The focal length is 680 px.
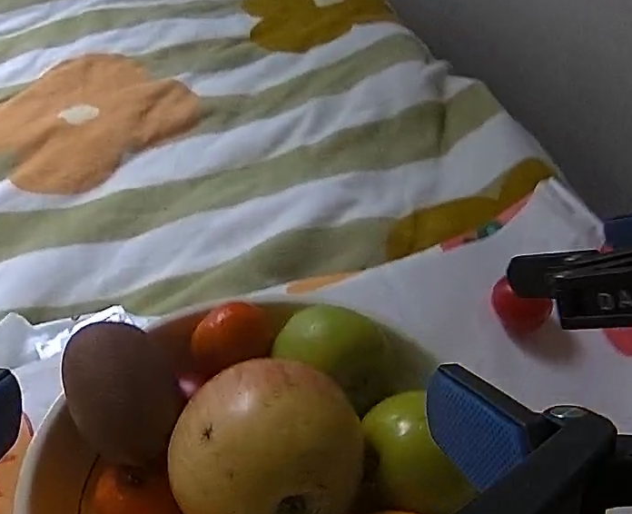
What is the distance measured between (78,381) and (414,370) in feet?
0.474

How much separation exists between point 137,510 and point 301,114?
609 millimetres

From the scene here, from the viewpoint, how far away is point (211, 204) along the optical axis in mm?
681

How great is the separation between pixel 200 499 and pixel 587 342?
0.225 m

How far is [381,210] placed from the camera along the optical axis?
2.201 ft

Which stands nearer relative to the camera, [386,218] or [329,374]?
[329,374]

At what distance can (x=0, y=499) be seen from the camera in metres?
0.266

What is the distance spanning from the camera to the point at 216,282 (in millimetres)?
601

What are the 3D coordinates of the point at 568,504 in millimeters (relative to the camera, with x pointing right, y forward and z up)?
(36, 85, -34)

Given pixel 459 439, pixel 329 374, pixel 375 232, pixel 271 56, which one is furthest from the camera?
pixel 271 56

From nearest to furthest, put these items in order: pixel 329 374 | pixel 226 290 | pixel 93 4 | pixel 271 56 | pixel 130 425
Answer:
1. pixel 130 425
2. pixel 329 374
3. pixel 226 290
4. pixel 271 56
5. pixel 93 4

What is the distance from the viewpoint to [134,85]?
0.825 metres

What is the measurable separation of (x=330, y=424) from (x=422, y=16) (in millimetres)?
1051

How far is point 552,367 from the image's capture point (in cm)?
33.4

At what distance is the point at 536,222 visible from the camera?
388 millimetres

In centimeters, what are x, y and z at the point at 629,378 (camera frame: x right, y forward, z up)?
(16.5, 32.4, -6.4)

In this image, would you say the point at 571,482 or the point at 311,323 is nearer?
the point at 571,482

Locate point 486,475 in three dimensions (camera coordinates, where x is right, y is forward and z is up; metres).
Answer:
(0.032, 0.119, -0.040)

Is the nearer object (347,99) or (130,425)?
(130,425)

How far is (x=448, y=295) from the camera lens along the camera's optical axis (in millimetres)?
368

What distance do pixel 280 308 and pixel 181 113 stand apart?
53.6 cm

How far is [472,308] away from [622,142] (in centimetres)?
62.7

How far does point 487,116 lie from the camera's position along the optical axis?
74.2 centimetres
